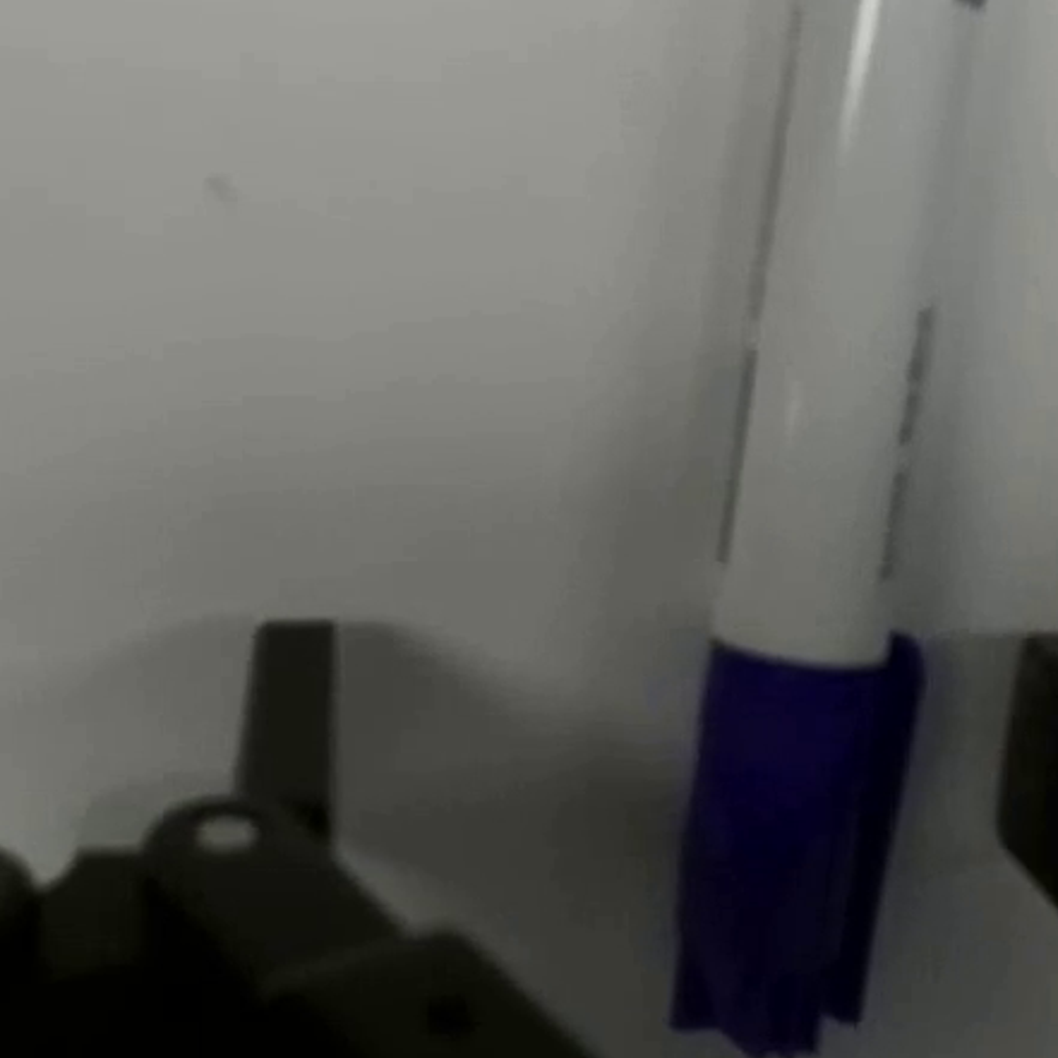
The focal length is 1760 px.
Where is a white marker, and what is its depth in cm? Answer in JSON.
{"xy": [833, 363], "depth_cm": 15.7}
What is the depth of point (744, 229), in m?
0.161
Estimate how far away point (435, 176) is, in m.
0.162
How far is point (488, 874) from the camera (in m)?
0.174
